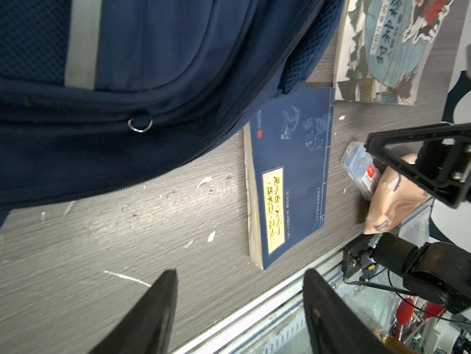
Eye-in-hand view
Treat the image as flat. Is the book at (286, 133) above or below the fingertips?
In the image, the book at (286, 133) is above the fingertips.
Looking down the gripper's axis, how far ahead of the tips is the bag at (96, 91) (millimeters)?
Around 50 mm to go.
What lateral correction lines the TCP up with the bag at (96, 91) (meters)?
Best guess: 0.073 m to the left.
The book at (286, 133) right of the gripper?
Yes.
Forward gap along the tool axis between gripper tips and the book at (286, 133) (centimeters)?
Around 15.2 cm forward.
